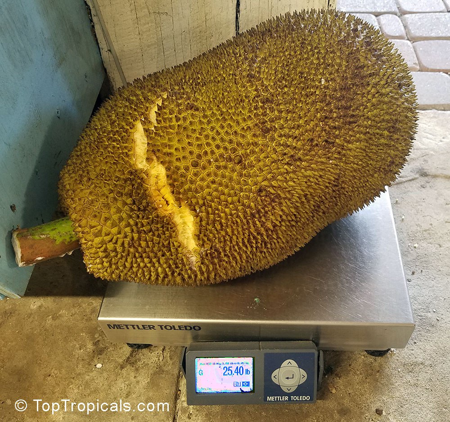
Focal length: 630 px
- Exceeds 14 inches in width: the jackfruit at <240, 150>? Write 1 for yes and 0 for no.
- 0
- What's the actual width across the jackfruit stem at <44, 242>, in inches?
- 1.4 inches or so.
- Please check if the crack in jackfruit rind at <164, 190>'s width goes beyond 2 inches. Write 1 for yes and 0 for no.
- 0
- What's the span of the jackfruit at <240, 150> along its longest direction, in inches?
- Estimated 14.7 inches.
- Roughly how long would you say the stainless steel scale platform at <285, 296> is, in inches?
- I'd say 13.5 inches.
- How far does the camera sit from the crack in jackfruit rind at <164, 190>, in inches?
- About 25.0 inches.
